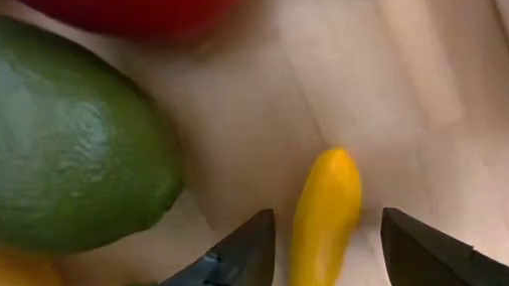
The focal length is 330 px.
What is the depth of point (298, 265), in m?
0.10
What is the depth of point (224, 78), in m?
0.11
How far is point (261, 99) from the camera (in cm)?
10.8
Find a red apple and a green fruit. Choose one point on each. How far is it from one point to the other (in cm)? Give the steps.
Red apple: pixel (135, 13), depth ≈ 7.1 cm
Green fruit: pixel (78, 181), depth ≈ 6.7 cm
Offset in the image plane ≈ 3.8 cm
Depth offset = 7.1 − 6.7 = 0.4 cm
Straight-line distance = √(offset in the image plane² + depth offset²) = √(3.8² + 0.4²) = 3.8 cm
